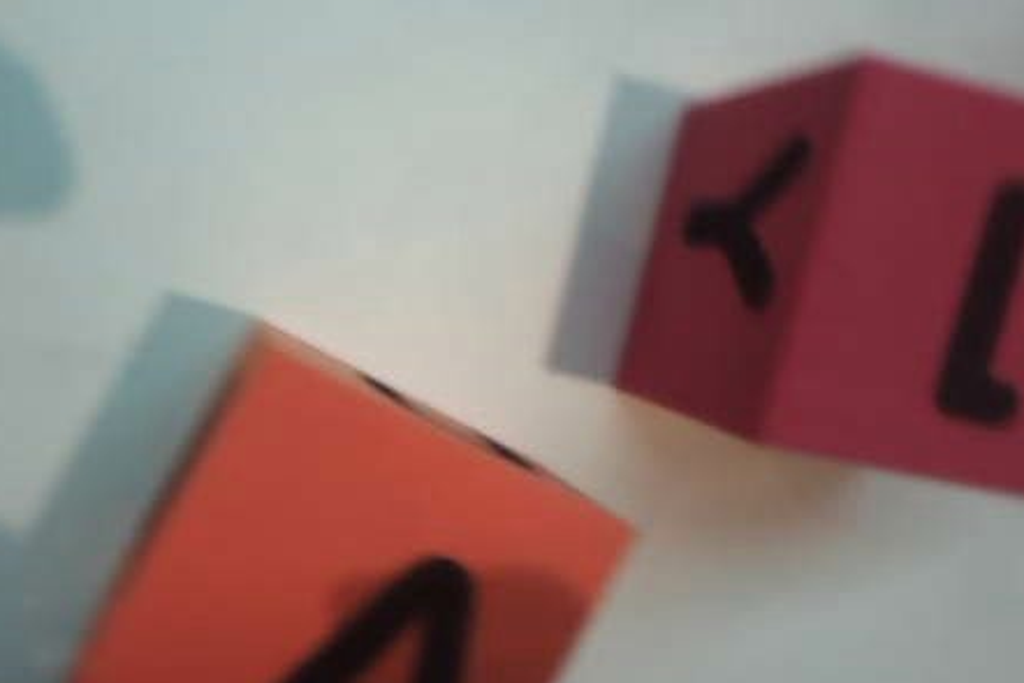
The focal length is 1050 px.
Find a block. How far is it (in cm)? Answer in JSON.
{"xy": [890, 274], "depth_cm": 13.3}
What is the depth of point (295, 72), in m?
0.170
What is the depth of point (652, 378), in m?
0.166
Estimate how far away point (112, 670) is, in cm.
12.0
